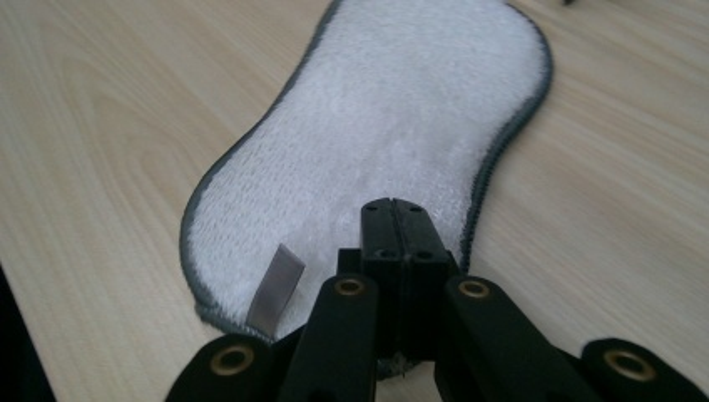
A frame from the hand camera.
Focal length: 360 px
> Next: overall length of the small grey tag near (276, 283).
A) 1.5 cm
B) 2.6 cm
B)
